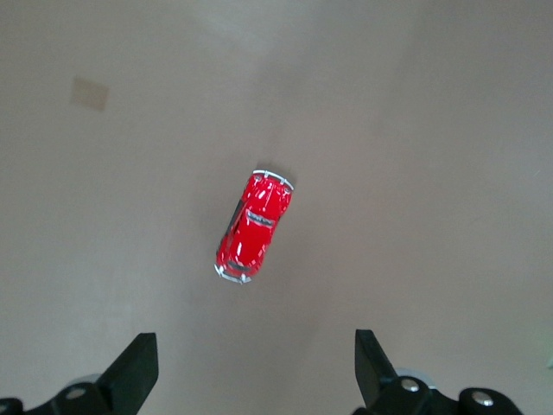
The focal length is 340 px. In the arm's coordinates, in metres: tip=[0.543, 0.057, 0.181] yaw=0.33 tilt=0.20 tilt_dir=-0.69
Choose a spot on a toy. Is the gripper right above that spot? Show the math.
Toy: at (254, 226)
Spot straight below the gripper: (249, 233)
Error right in the picture ≈ 0.004 m
Error up in the picture ≈ 0.007 m
Picture right, in the arm's axes = (cos(yaw), sin(yaw)) = (cos(0.33), sin(0.33)) = (0.946, 0.324)
Picture up, in the arm's axes = (-sin(yaw), cos(yaw)) = (-0.324, 0.946)
Move = error right * picture right + error up * picture up = 0.004 * (0.946, 0.324) + 0.007 * (-0.324, 0.946) = (0.002, 0.008) m
New position = tip + move = (0.543, 0.057) + (0.002, 0.008) = (0.545, 0.065) m
Length of the move = sqrt(0.002^2 + 0.008^2) = 0.008 m
Lined up (within 0.02 m)? 0.008 < 0.02, so yes
